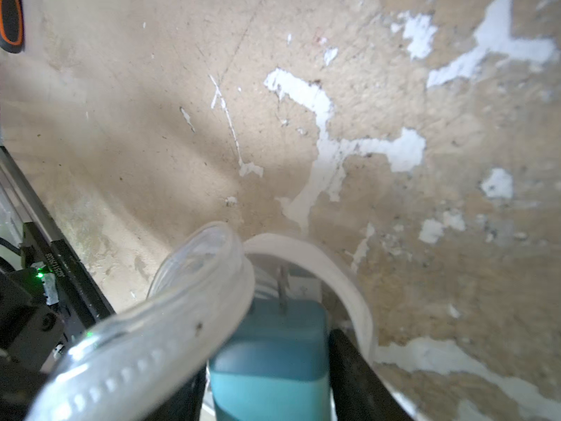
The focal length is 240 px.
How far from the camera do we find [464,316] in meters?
0.084

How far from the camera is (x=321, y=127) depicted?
0.326ft

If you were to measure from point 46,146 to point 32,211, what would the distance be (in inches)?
4.66

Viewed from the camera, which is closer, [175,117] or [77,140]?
[175,117]

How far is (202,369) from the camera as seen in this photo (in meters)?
0.085

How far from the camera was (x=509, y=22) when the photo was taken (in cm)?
7.1

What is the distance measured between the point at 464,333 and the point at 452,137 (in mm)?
62

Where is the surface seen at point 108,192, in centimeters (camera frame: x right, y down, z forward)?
(-15.0, -1.4, 19.6)

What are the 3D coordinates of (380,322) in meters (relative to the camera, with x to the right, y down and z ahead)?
(0.040, 0.042, 0.097)

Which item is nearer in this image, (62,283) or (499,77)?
(499,77)

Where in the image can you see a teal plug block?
(269,349)

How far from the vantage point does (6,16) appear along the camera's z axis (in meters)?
0.236

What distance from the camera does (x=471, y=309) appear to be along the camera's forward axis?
0.272 ft

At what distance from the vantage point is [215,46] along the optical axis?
12.1 cm

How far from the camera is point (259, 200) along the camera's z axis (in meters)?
0.119

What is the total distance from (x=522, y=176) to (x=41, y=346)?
200 mm

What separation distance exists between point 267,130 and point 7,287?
144 millimetres

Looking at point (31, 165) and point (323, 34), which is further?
point (31, 165)
